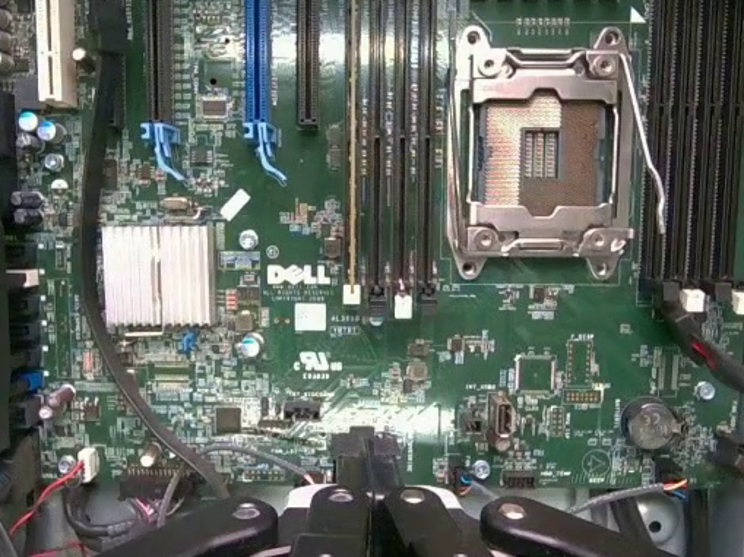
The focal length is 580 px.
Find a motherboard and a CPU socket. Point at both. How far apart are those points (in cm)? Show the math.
Motherboard: at (418, 164), depth ≈ 23.6 cm
CPU socket: at (538, 135), depth ≈ 23.5 cm
Difference across the image ≈ 5.1 cm
Depth difference = 23.6 − 23.5 = 0.1 cm
Straight-line distance = √(difference across the image² + depth difference²) = √(5.1² + 0.1²) = 5.1 cm
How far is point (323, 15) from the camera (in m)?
0.234
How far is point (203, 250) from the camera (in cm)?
23.5
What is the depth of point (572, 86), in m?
0.230
